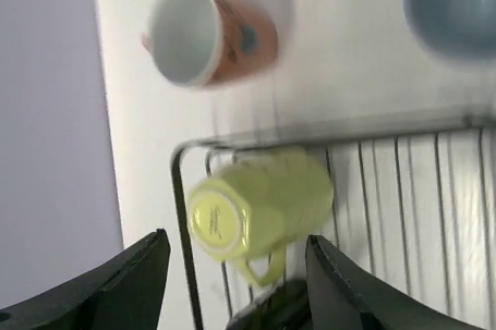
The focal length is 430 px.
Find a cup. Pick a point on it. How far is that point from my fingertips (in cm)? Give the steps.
Where the fingertips would meet: at (235, 244), depth ≈ 14.9 cm
Cup: at (230, 35), depth ≈ 32.3 cm
Forward = object depth - fingertip depth = 32.3 - 14.9 = 17.4 cm
Right of the fingertips ≈ -1.1 cm
Down from the fingertips ≈ -13.8 cm
Straight-line distance = sqrt(forward^2 + right^2 + down^2) = sqrt(17.4^2 + (-1.1)^2 + (-13.8)^2) = 22.2 cm
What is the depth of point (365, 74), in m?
0.36
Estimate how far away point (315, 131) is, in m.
0.40
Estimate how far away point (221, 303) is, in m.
0.50
